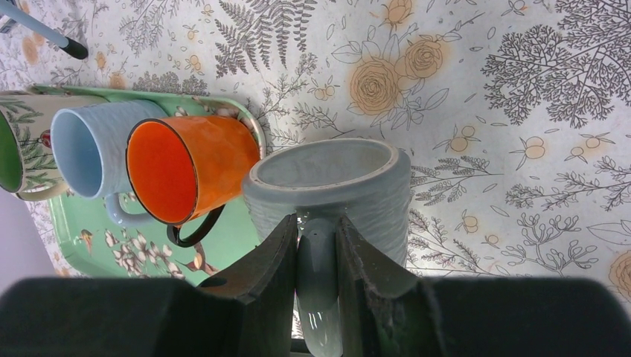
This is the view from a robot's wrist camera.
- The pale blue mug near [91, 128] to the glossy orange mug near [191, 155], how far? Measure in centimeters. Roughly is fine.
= 13
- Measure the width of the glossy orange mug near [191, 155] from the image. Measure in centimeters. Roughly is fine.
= 10
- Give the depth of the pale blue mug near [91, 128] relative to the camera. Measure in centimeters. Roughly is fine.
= 29
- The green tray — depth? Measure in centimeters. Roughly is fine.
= 51
